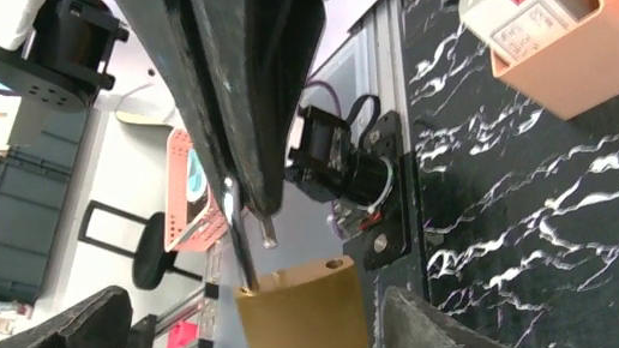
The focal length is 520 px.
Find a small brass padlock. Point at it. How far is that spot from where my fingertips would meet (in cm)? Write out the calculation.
Where the fingertips would meet: at (254, 296), depth ≈ 14.9 cm
Small brass padlock: at (304, 312), depth ≈ 14.4 cm
Ahead = object depth − fingertip depth = 14.4 − 14.9 = -0.5 cm
Right of the fingertips ≈ 1.4 cm
Down from the fingertips ≈ 0.4 cm
Distance = √(ahead² + right² + down²) = √((-0.5)² + 1.4² + 0.4²) = 1.5 cm
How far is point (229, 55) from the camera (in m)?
0.134
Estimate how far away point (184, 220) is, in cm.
108.3
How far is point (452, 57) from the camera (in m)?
0.583
